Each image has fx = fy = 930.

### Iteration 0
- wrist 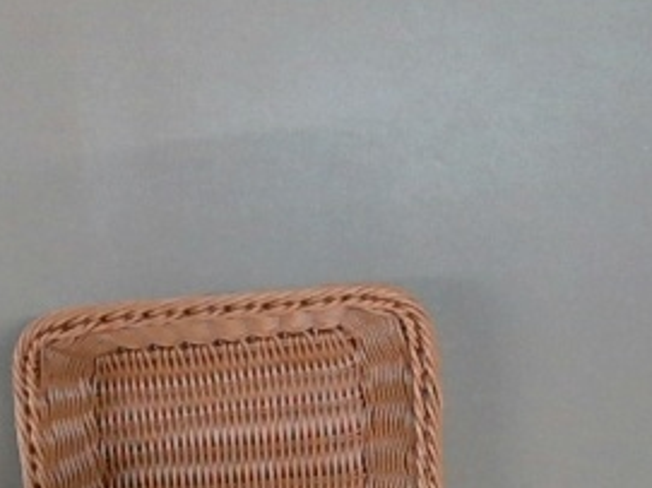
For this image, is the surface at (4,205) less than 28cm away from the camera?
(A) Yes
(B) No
B
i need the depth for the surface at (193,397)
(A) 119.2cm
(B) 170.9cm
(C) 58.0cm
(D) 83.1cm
C

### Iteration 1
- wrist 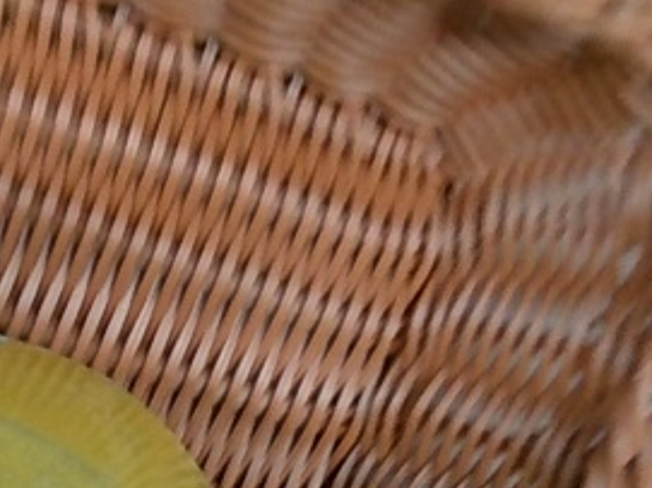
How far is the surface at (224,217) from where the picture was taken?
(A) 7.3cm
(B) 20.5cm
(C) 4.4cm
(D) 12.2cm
B
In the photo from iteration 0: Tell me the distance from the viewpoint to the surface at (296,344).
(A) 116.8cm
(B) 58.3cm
B
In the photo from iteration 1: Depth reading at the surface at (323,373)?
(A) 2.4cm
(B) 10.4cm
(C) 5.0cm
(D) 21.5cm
D
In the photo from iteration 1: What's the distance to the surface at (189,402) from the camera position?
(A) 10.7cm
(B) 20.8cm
B
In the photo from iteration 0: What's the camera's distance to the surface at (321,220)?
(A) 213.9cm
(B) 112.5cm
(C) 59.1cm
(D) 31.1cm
C
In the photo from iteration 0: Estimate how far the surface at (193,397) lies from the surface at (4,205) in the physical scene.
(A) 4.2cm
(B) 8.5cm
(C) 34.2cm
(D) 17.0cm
D
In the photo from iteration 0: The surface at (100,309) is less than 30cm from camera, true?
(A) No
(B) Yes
A
